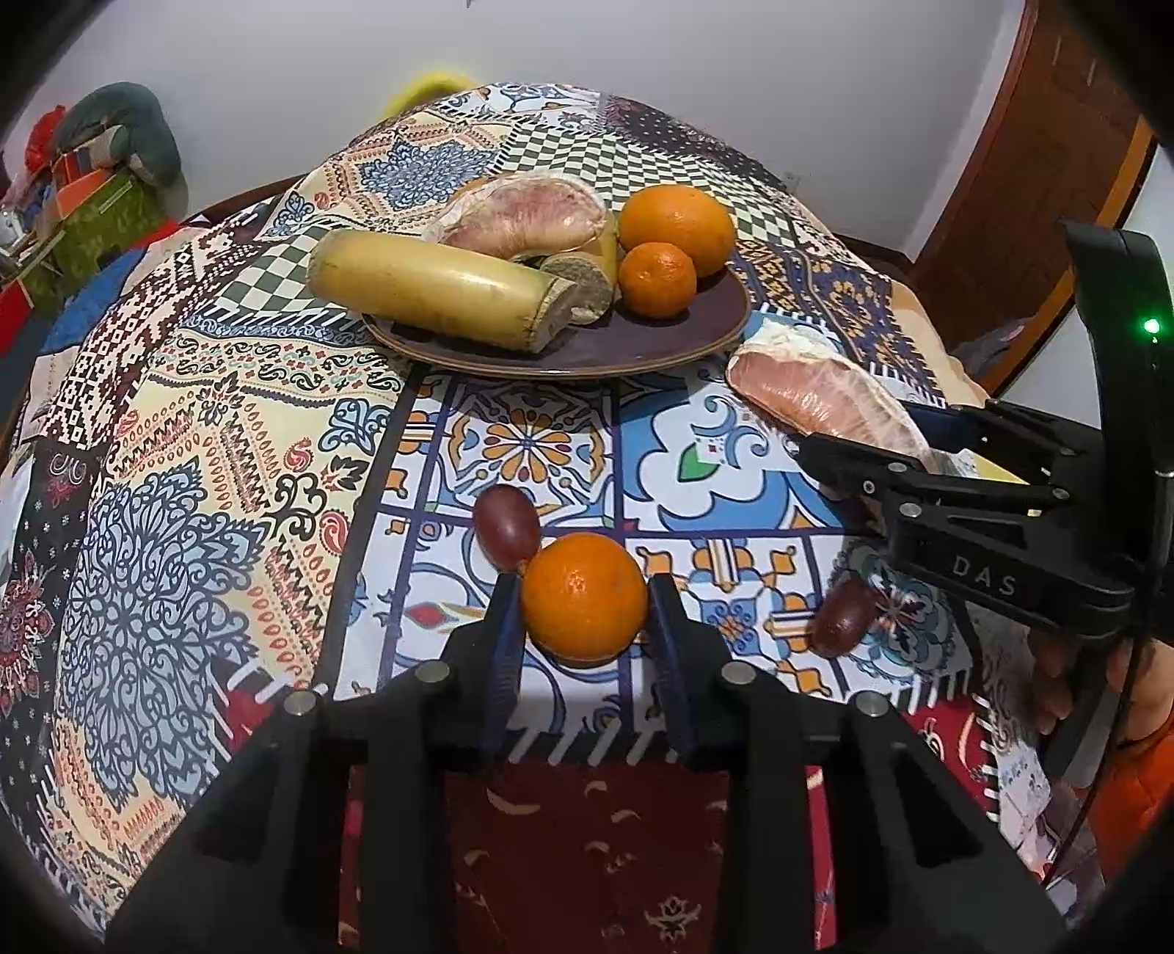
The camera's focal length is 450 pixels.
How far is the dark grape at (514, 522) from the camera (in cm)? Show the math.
True size ≈ 2.0 cm
Opposite edges: (478, 541), (535, 512)
Size in the image = √((535 − 478)² + (541 − 512)²) = 64 px
Distance from the camera = focal length × true size / size in the image = 450 × 2.0 / 64 = 14.1 cm
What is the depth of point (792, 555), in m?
0.14
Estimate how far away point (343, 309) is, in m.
0.19
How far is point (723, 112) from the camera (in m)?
1.08
